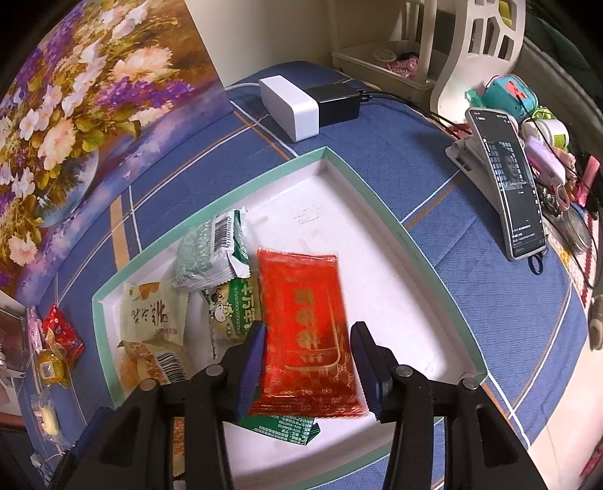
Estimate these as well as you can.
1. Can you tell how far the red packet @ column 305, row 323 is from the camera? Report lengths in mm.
116 mm
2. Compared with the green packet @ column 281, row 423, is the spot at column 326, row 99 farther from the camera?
Yes
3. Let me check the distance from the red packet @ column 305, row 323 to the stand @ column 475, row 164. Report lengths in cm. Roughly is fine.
26 cm
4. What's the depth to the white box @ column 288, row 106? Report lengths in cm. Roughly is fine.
20 cm
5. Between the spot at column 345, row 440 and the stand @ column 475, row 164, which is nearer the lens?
The spot at column 345, row 440
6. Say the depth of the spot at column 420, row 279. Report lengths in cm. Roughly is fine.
16 cm
